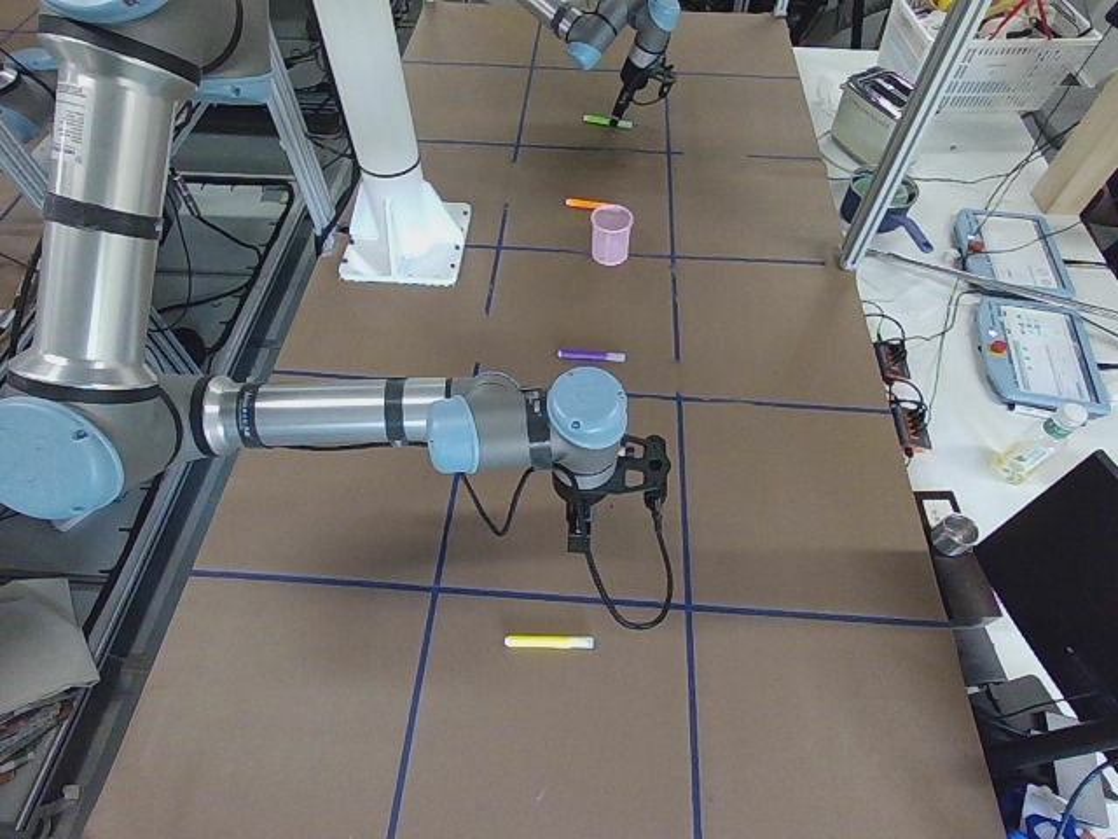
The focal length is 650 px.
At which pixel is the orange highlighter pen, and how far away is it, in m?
(570, 201), 1.574 m
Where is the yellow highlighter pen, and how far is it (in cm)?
(563, 642), 97.2 cm
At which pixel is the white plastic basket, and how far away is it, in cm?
(993, 72), 187.8 cm
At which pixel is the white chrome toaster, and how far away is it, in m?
(870, 105), 1.745 m
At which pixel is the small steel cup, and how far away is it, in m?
(954, 535), 1.092 m
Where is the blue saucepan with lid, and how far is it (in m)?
(897, 215), 1.605 m
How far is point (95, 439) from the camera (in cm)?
56.1
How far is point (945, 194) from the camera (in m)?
1.77
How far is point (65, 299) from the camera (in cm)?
55.7
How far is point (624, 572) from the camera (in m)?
1.04
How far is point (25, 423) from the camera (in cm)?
54.7
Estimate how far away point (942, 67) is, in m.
1.07
